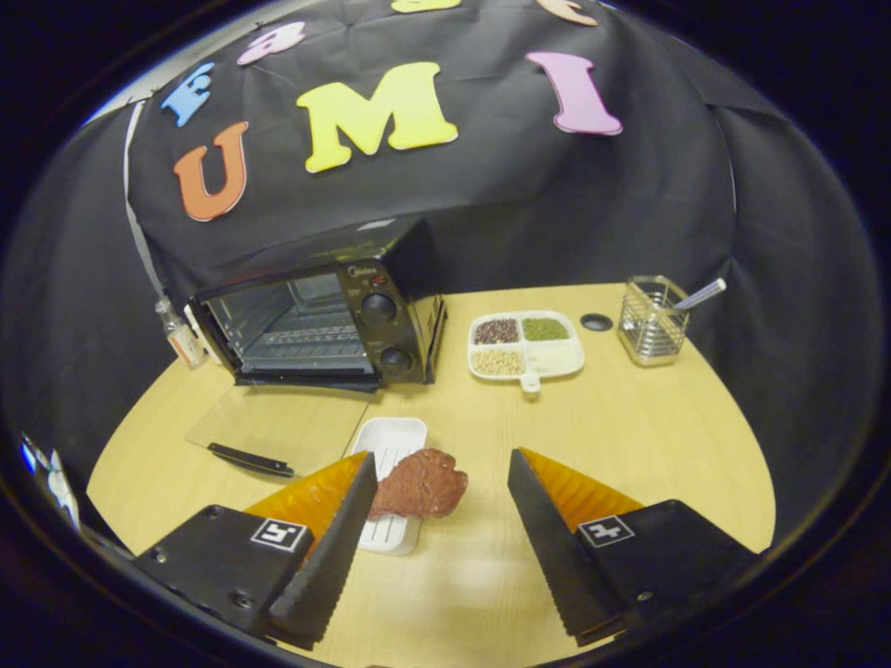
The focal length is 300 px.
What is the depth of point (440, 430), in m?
0.32
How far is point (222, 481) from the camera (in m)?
0.27
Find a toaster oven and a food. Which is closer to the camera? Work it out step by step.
Toaster oven: at (321, 316), depth ≈ 49.8 cm
Food: at (495, 363), depth ≈ 38.4 cm
Comparison: 38.4 < 49.8
Closer to the camera: food
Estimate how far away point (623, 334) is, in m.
0.38
